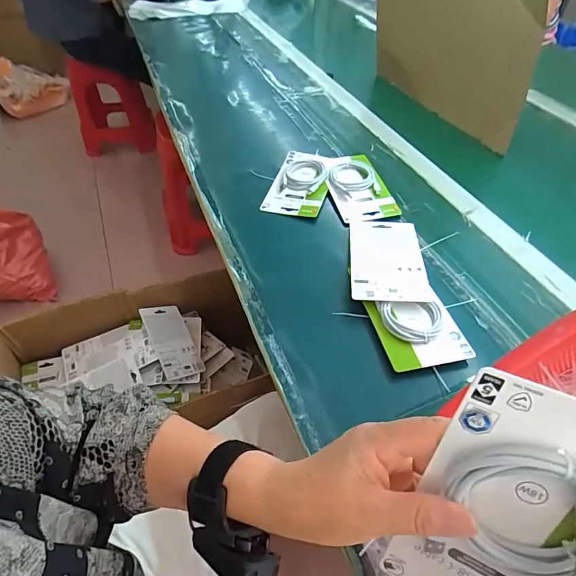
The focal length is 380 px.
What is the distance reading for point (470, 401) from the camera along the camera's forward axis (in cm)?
19.7

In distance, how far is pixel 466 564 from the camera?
235 mm

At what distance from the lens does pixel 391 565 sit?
0.862 feet

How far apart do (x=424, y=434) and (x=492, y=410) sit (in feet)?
0.135

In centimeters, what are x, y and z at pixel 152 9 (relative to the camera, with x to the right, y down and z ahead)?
(-51.2, -105.0, 144.1)

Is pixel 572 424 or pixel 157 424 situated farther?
pixel 157 424

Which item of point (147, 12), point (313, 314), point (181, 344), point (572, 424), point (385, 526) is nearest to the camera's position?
point (572, 424)

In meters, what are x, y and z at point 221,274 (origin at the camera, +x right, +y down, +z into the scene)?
(-0.153, -0.030, 0.872)

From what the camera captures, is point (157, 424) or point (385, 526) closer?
point (385, 526)

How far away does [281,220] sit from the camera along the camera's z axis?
2.120 feet

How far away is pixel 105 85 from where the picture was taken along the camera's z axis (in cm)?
218.6

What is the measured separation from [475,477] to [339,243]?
418 millimetres

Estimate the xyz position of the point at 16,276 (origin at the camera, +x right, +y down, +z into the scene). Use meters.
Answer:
(-0.963, -0.040, 1.354)

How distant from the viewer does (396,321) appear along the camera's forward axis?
0.472m

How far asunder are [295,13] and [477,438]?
202.9 centimetres

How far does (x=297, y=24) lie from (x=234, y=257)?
1.734 metres

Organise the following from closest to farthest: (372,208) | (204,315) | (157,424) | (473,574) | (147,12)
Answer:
(473,574)
(157,424)
(372,208)
(204,315)
(147,12)

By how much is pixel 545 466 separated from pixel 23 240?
1720 millimetres

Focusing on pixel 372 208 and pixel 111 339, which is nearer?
pixel 372 208

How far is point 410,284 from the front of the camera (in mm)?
509

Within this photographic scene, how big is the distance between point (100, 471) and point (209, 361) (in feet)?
2.084

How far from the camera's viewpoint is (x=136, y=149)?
2082 mm

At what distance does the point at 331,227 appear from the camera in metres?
0.619
